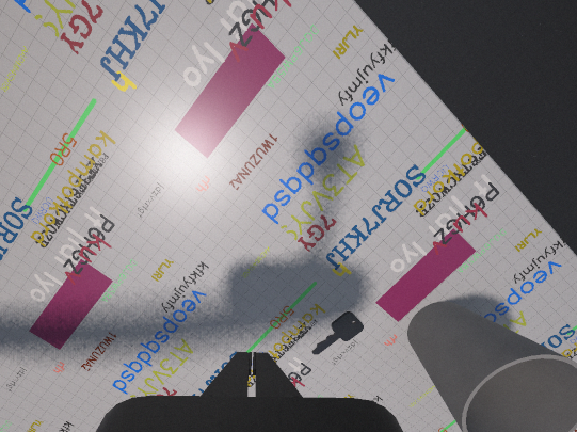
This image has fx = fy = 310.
Along the gripper's pointing direction, point <289, 152> lies ahead of the fingertips by 11.8 cm.
Out of the cup and the key, the TCP is closer to the key.
Depth-wise, along the approach, point <246, 21> lies in front of the fingers by 11.8 cm.
Compared with the jaws, point <289, 152> is off to the right.
Seen from the wrist camera, point <246, 21> is offset from the fingertips by 0.4 cm left.
